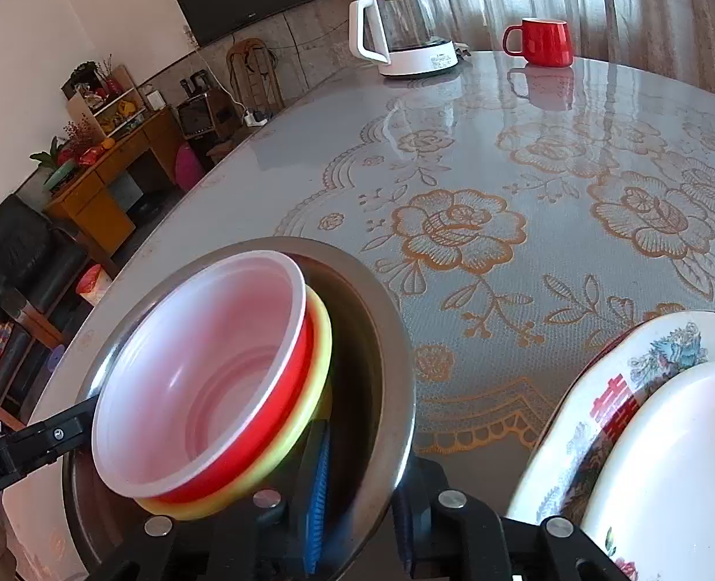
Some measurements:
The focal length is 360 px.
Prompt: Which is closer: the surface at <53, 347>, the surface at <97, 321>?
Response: the surface at <97, 321>

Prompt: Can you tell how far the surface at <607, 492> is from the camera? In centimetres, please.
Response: about 7.2 cm

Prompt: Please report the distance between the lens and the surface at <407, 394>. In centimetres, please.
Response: about 9.7 cm

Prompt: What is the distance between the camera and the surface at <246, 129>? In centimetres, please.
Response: about 201.3 cm

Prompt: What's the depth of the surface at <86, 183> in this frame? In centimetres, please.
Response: about 188.4 cm

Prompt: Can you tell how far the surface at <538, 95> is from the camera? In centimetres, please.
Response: about 36.7 cm

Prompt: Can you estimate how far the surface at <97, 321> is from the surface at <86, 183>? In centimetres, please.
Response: about 241.1 cm

